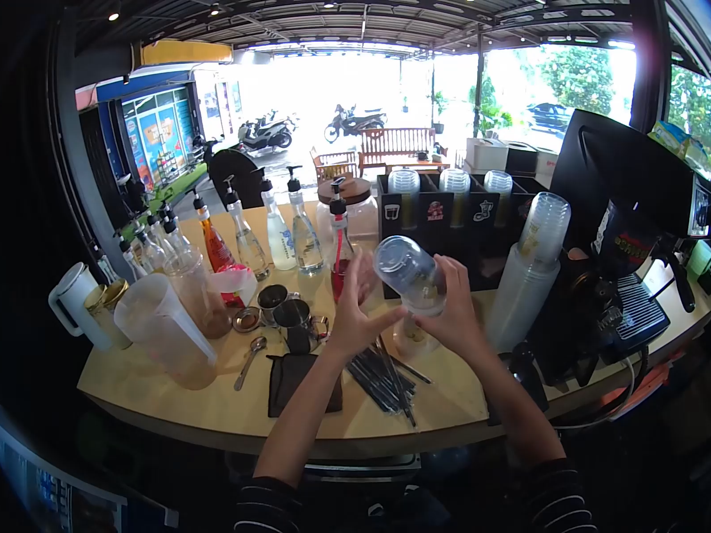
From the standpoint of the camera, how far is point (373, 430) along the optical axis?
0.400 metres

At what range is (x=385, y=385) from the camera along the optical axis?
17.41 inches

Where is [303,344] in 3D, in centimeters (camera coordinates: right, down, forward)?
(-10.4, 15.4, 52.3)

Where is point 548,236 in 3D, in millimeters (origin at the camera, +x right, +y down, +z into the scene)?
(283, -48, 327)

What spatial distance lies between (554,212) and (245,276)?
64.2 centimetres

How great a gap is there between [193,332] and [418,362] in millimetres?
403

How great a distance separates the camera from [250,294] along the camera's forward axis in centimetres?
64.3

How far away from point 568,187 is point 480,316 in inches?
15.04

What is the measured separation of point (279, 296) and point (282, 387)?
203mm

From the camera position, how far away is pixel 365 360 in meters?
0.485

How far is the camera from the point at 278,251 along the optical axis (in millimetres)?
690

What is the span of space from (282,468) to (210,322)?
1.371 ft

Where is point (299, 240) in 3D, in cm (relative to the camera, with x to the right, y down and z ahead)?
(-13.5, -6.2, 64.7)

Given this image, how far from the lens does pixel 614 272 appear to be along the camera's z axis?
274mm

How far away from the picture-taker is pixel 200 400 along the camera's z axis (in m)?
0.434

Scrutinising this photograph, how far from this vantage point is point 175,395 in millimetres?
431

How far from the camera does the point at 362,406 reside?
0.430 metres

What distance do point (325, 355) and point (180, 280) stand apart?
36.2cm
